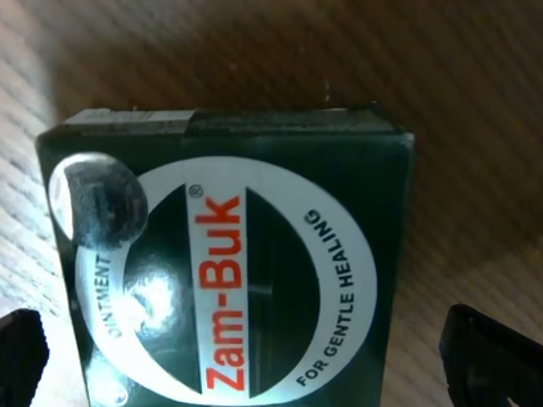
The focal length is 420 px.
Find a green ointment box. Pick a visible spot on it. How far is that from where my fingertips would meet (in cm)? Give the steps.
Where the fingertips would meet: pixel (228, 329), depth ≈ 9.5 cm
Green ointment box: pixel (232, 304), depth ≈ 7.6 cm
Forward = object depth - fingertip depth = 7.6 - 9.5 = -1.9 cm
Right of the fingertips ≈ 0.1 cm
Down from the fingertips ≈ -1.1 cm
Straight-line distance = √(forward² + right² + down²) = √((-1.9)² + 0.1² + (-1.1)²) = 2.2 cm
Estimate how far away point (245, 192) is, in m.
0.068
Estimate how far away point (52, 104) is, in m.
0.091
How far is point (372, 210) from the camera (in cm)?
6.9
